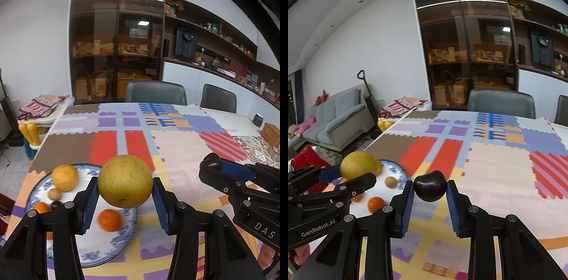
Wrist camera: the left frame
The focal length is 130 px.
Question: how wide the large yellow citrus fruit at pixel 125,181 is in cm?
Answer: 4.5

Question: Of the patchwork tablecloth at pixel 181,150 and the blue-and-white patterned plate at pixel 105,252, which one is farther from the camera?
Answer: patchwork tablecloth

